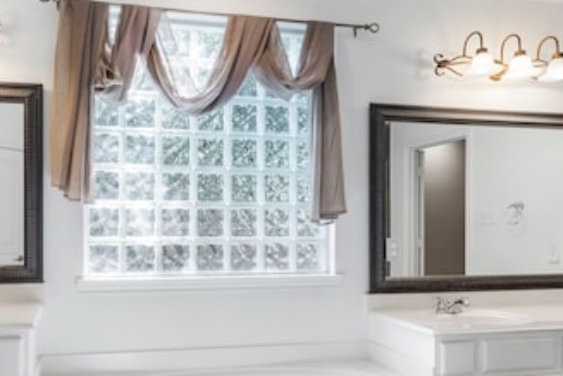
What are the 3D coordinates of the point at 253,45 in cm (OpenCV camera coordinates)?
(-14, -66, 287)

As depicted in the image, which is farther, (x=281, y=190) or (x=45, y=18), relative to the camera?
(x=281, y=190)

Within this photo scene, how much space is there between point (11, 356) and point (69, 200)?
29.9 inches

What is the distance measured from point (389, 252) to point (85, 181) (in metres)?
1.58

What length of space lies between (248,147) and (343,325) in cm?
102

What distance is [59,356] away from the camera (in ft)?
8.38

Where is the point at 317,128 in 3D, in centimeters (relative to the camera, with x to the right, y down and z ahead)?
(16, -28, 299)

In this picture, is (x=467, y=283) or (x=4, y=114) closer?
(x=4, y=114)

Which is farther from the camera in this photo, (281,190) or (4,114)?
(281,190)

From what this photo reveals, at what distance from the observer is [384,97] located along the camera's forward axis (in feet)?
10.5

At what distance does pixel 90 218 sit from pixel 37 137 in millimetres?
443

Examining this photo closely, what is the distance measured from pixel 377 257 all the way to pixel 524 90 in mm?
1286

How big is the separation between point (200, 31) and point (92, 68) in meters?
0.62

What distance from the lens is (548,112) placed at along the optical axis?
3.61 metres

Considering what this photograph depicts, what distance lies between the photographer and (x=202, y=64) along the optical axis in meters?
2.95

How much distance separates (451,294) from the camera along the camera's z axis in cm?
330

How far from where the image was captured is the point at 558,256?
359 centimetres

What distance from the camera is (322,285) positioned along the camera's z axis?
302 cm

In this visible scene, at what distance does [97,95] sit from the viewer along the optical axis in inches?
103

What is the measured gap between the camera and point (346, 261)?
3.08m

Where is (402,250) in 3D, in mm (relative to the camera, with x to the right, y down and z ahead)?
(603, 330, 3185)
